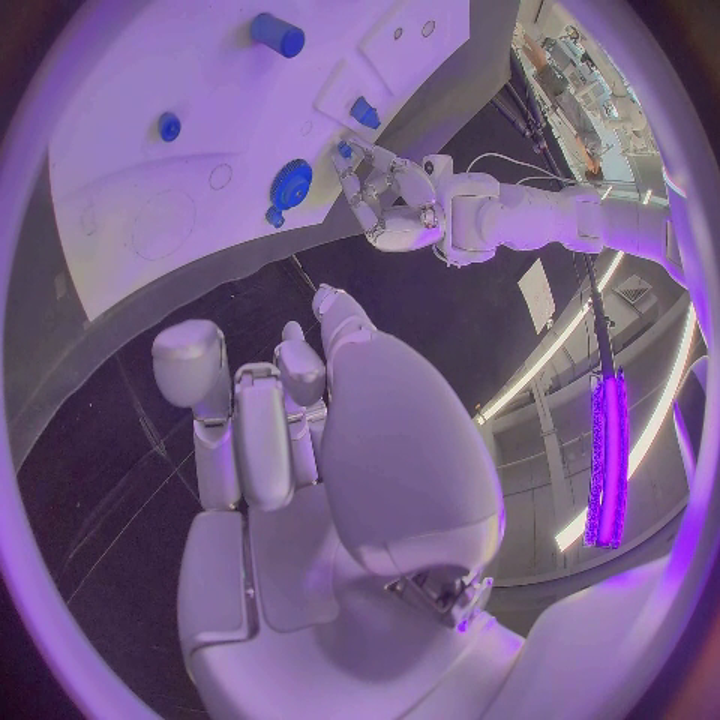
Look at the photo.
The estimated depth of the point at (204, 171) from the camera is 117 millimetres.
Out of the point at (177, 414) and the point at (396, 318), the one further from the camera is the point at (396, 318).
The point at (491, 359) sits 963 millimetres from the camera.
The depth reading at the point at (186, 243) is 157 millimetres.
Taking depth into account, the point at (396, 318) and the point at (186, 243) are 956 millimetres apart.
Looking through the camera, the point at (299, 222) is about 317 millimetres away.
